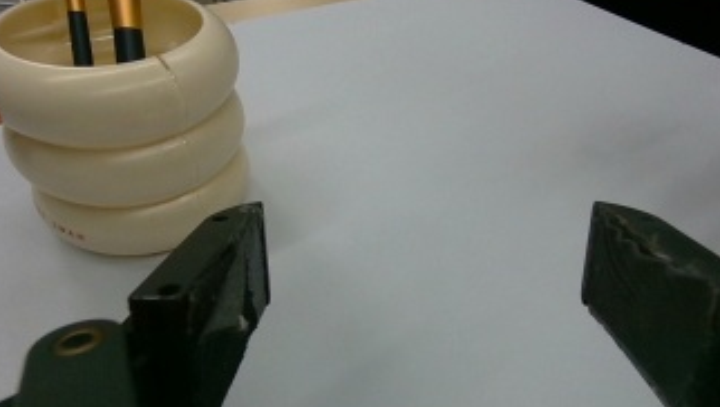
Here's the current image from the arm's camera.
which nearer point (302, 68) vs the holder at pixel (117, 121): The holder at pixel (117, 121).
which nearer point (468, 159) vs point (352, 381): Point (352, 381).
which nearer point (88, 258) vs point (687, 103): Point (88, 258).
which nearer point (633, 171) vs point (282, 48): Point (633, 171).
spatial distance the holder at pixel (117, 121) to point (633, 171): 32.0 centimeters.
